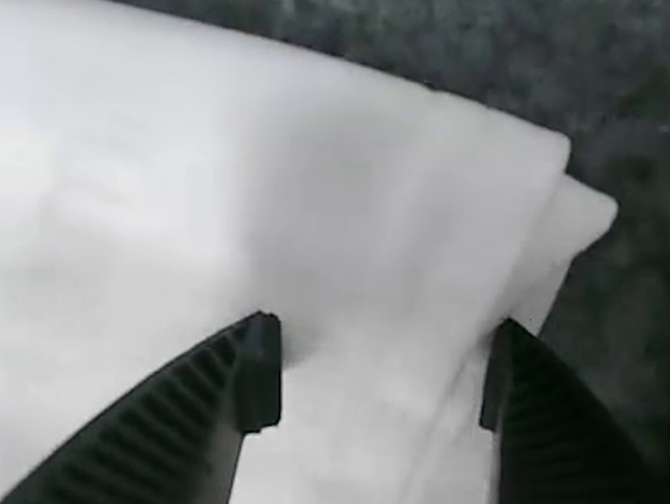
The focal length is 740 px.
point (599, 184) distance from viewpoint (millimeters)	119
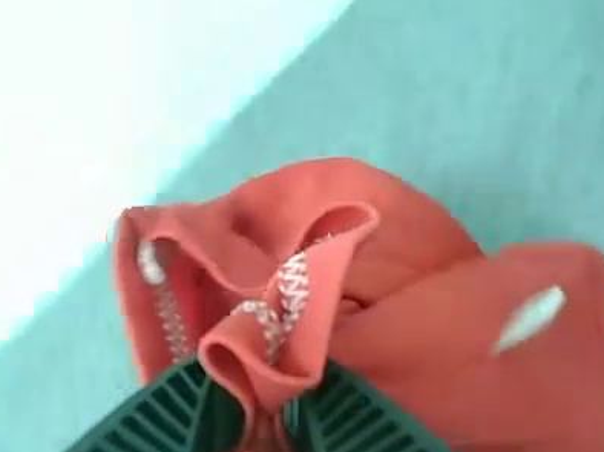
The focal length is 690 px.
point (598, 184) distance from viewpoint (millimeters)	390
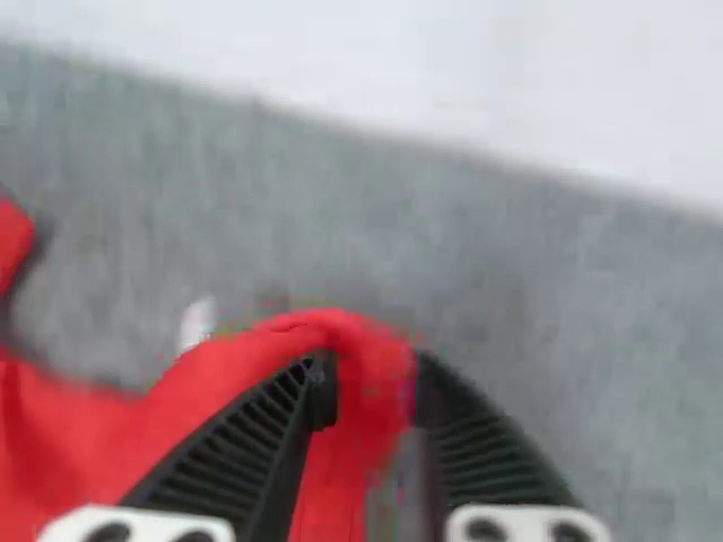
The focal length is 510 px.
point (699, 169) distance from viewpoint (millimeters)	257
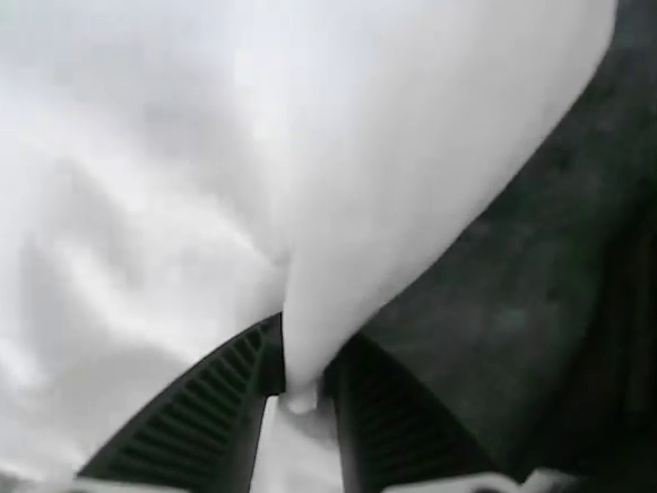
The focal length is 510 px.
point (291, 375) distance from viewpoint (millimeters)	121
